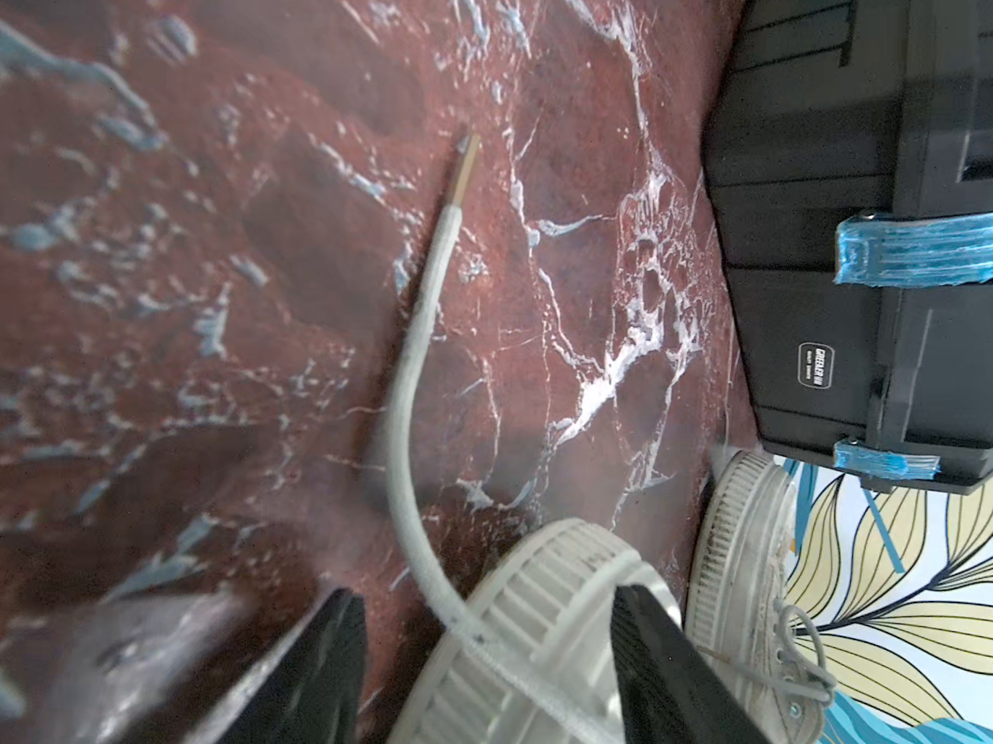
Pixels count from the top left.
Input: Could you check if the marble at x=135, y=111 is to the left or right of the black toolbox at x=954, y=72 in this image?
Output: left
Input: Does forward motion of 0.2 m put the gripper's fingertips on the far side of the point level with the black toolbox at x=954, y=72? Write 1 for yes and 0 for no.
Output: 1
Input: The black toolbox at x=954, y=72 doesn't move, so does the marble at x=135, y=111 have to travel farther from the camera or closer to the camera to get to it?
Output: farther
